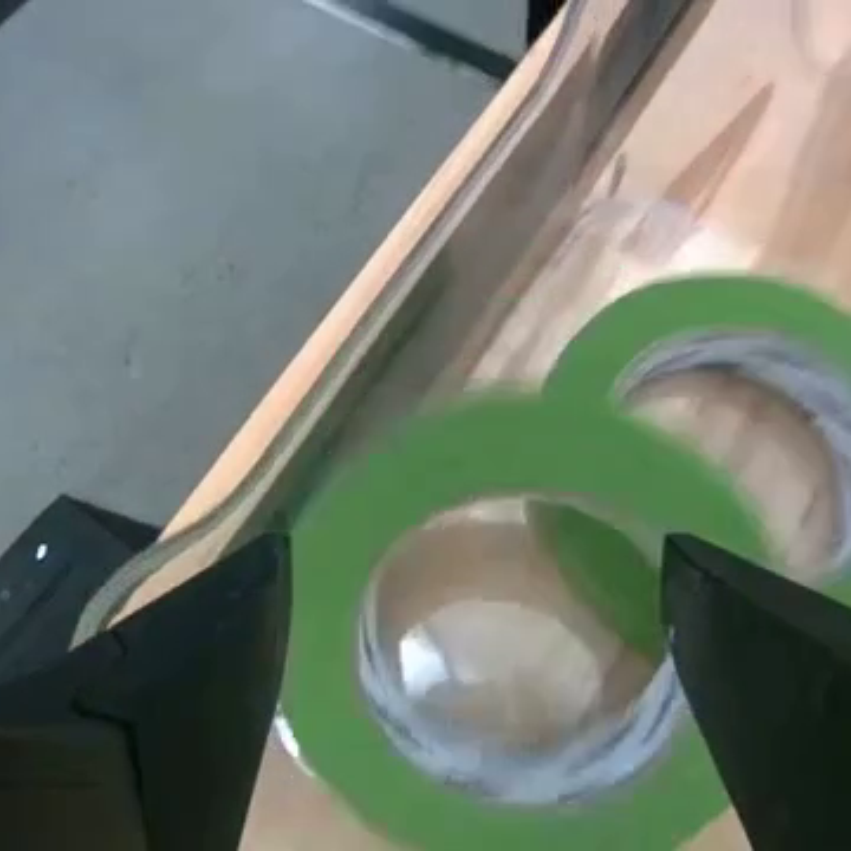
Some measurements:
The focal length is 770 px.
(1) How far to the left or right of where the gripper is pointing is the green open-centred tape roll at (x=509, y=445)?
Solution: 0.6 in to the right.
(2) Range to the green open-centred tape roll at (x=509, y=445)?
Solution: 7.8 in.
